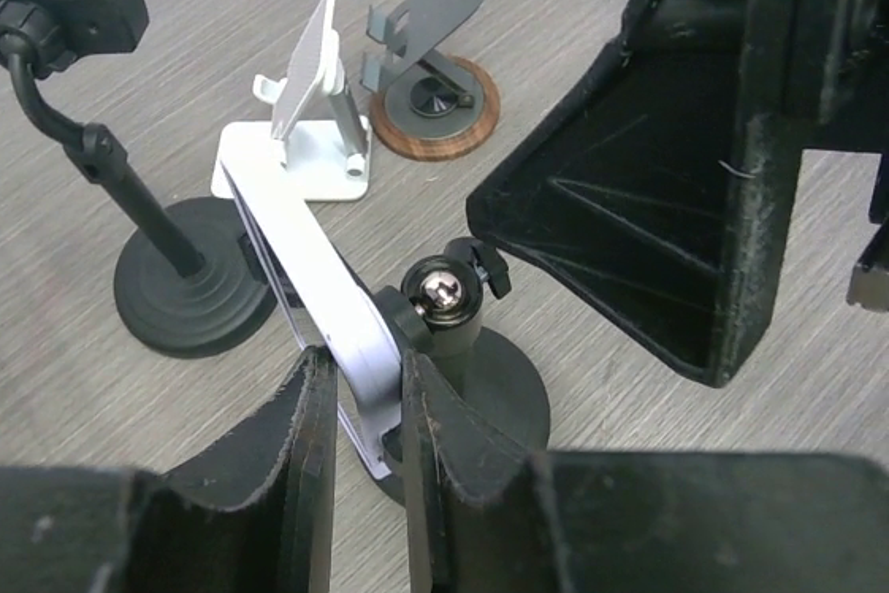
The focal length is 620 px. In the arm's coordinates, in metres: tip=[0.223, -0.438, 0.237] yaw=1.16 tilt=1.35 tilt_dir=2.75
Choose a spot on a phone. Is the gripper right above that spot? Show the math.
Phone: pixel (351, 327)
Spot straight below the gripper: (369, 366)
Error right in the image ≈ -0.002 m
Error up in the image ≈ 0.002 m
Image right, in the arm's axes = (cos(yaw), sin(yaw)) = (cos(1.16), sin(1.16)) = (0.399, 0.917)
Image up, in the arm's axes = (-sin(yaw), cos(yaw)) = (-0.917, 0.399)
Move = error right × image right + error up × image up = -0.002 × (0.399, 0.917) + 0.002 × (-0.917, 0.399) = (-0.003, -0.001) m
Target = tip + move = (0.223, -0.438) + (-0.003, -0.001) = (0.220, -0.439) m
Length of the move = √((-0.003)² + (-0.001)²) = 0.003 m
Lined up (within 0.02 m)? 0.003 < 0.02, so yes
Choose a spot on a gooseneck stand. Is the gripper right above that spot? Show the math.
Gooseneck stand: pixel (184, 287)
Spot straight below the gripper: (369, 366)
Error right in the image ≈ -0.137 m
Error up in the image ≈ 0.128 m
Image right, in the arm's axes = (cos(yaw), sin(yaw)) = (cos(1.16), sin(1.16)) = (0.399, 0.917)
Image up, in the arm's axes = (-sin(yaw), cos(yaw)) = (-0.917, 0.399)
Move = error right × image right + error up × image up = -0.137 × (0.399, 0.917) + 0.128 × (-0.917, 0.399) = (-0.172, -0.075) m
Target = tip + move = (0.223, -0.438) + (-0.172, -0.075) = (0.051, -0.513) m
Length of the move = √((-0.172)² + (-0.075)²) = 0.188 m
Lined up (within 0.02 m)? 0.188 ≥ 0.02, so no
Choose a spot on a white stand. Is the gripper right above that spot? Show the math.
White stand: pixel (303, 145)
Spot straight below the gripper: (369, 366)
Error right in the image ≈ -0.068 m
Error up in the image ≈ 0.238 m
Image right, in the arm's axes = (cos(yaw), sin(yaw)) = (cos(1.16), sin(1.16)) = (0.399, 0.917)
Image up, in the arm's axes = (-sin(yaw), cos(yaw)) = (-0.917, 0.399)
Move = error right × image right + error up × image up = -0.068 × (0.399, 0.917) + 0.238 × (-0.917, 0.399) = (-0.245, 0.033) m
Target = tip + move = (0.223, -0.438) + (-0.245, 0.033) = (-0.022, -0.405) m
Length of the move = √((-0.245)² + 0.033²) = 0.247 m
Lined up (within 0.02 m)? 0.247 ≥ 0.02, so no
